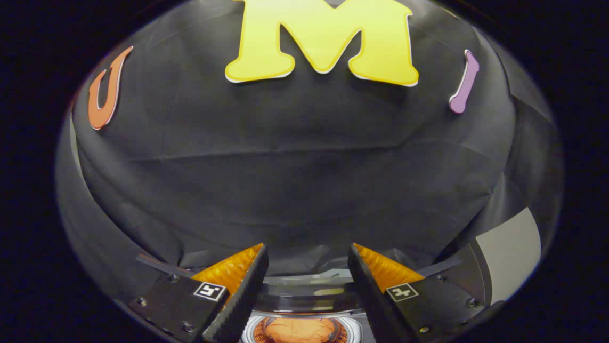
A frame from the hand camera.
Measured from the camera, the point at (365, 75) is 26 centimeters away.
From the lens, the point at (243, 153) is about 36 centimeters away.
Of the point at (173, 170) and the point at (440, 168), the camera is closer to the point at (173, 170).
